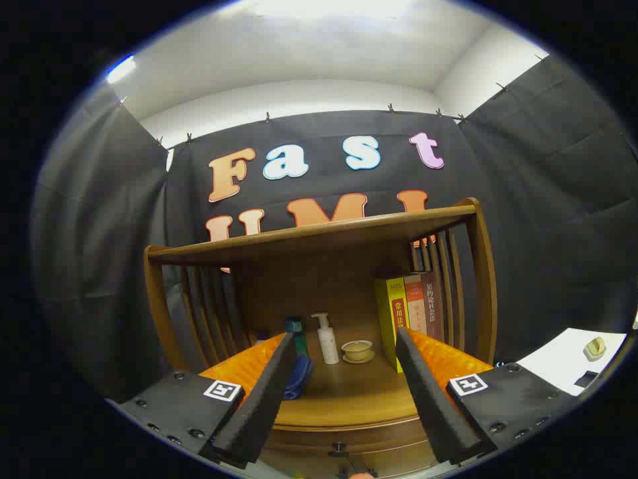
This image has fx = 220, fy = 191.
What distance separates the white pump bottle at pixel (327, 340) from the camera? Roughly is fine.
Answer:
around 57 cm
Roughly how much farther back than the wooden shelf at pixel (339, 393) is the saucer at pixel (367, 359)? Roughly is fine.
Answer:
around 14 cm
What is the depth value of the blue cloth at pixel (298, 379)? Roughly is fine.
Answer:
around 40 cm
